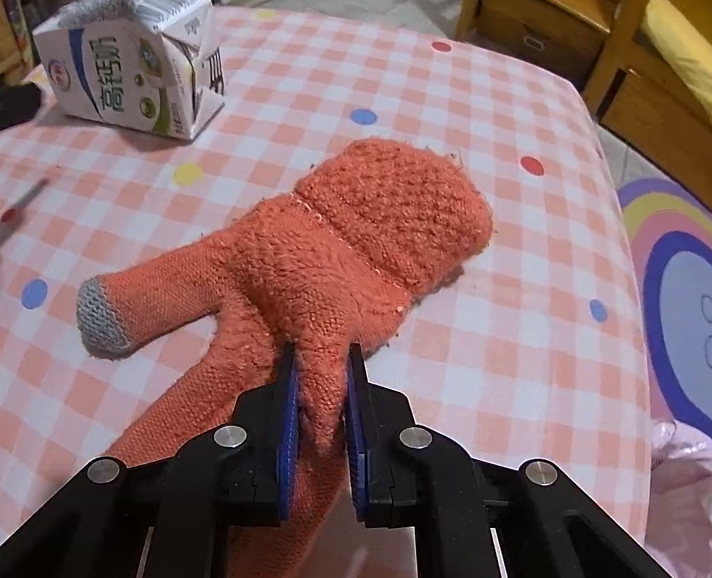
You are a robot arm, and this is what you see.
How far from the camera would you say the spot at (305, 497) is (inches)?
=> 4.1
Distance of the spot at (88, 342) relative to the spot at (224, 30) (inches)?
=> 9.5
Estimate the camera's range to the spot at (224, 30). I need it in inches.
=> 9.8
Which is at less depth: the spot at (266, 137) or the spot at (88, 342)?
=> spot at (88, 342)
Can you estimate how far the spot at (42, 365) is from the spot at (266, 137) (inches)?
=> 5.9
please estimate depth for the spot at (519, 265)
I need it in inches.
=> 6.8
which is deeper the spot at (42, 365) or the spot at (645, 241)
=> spot at (645, 241)
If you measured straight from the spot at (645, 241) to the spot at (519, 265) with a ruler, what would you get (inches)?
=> 33.2
